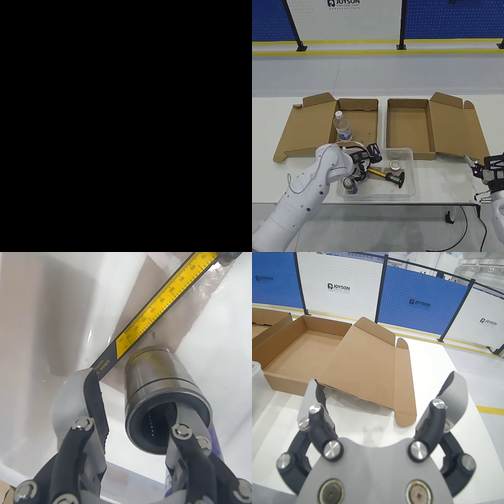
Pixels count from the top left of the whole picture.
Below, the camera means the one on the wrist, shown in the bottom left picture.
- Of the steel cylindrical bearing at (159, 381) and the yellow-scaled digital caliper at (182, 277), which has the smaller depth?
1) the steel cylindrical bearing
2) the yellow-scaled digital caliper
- 1
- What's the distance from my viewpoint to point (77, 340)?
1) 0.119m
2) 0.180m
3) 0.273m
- 2
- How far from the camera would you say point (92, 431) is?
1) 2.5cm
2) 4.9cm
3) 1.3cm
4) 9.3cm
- 4
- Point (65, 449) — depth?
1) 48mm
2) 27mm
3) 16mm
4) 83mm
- 4
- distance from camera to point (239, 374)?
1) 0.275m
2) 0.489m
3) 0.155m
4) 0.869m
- 3
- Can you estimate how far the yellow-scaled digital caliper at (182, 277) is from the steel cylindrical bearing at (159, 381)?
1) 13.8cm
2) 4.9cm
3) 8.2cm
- 3
